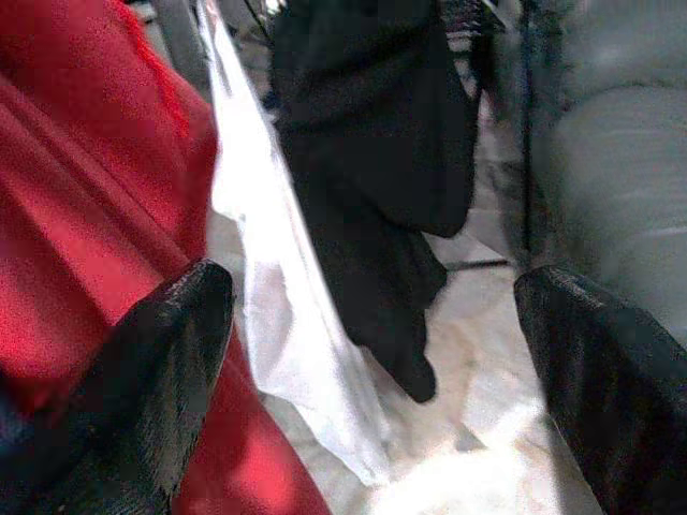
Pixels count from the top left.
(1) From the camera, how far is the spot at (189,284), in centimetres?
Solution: Roughly 8.4 cm from the viewpoint.
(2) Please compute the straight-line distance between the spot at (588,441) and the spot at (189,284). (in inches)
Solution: About 3.1 in apart.
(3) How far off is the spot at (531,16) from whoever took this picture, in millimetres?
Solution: Around 841 mm.
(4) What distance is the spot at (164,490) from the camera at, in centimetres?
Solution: The spot at (164,490) sits about 7.0 cm away.
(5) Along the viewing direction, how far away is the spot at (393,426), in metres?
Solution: 0.775 m.
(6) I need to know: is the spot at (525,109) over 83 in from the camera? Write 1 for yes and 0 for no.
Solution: 0
